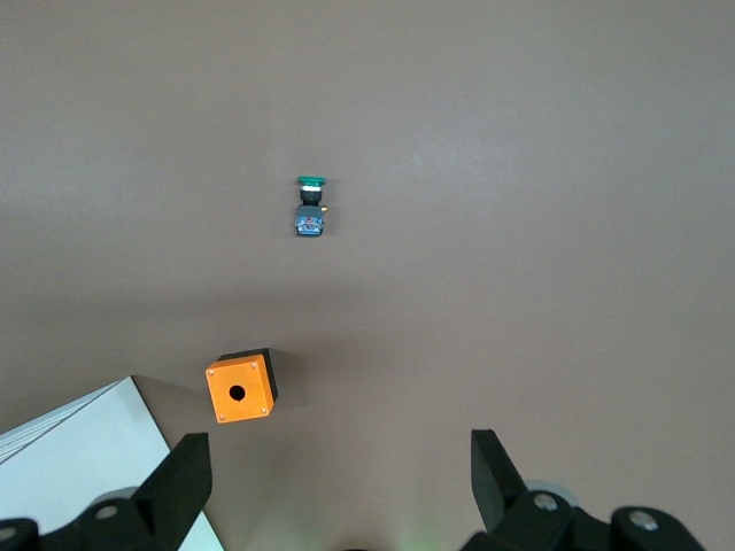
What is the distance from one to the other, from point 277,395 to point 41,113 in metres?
0.509

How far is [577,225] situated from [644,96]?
189mm

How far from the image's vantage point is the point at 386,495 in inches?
26.78

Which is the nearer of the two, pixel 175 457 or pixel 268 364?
pixel 175 457

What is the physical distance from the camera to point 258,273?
0.630m

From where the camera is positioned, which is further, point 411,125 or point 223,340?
point 223,340

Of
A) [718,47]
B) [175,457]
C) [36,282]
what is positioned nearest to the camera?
[175,457]

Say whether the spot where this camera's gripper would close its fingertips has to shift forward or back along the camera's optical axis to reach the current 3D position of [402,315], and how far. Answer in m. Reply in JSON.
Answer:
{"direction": "forward", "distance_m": 0.473}

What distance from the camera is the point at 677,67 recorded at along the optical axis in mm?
582

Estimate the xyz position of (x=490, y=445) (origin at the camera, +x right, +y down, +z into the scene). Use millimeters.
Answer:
(36, 51, 133)

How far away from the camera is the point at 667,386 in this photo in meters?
0.647

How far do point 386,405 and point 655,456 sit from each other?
41.4 centimetres

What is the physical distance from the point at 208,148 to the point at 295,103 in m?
0.134

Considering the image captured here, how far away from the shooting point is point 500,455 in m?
0.129

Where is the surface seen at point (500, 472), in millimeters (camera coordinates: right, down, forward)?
(35, 53, 120)

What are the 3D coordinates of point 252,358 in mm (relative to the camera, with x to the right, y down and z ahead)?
(-161, 111, 605)

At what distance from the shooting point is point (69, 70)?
1.943 feet

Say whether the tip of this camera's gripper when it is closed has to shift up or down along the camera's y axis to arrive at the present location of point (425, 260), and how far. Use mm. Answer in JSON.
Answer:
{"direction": "up", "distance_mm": 84}

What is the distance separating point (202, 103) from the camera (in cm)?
59.6

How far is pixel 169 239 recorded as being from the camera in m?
0.624

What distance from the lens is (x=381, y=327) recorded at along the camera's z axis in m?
0.640

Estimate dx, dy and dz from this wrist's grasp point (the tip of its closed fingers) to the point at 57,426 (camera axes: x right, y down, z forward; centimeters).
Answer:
(-33.5, 10.5, 32.3)

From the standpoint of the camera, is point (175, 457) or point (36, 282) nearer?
point (175, 457)

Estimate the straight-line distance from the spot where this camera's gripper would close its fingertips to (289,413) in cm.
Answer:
52.9

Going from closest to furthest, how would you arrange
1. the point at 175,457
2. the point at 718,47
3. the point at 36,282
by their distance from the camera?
the point at 175,457 → the point at 718,47 → the point at 36,282

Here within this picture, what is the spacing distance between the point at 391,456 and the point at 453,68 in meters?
0.560

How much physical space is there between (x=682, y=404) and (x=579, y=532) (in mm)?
703
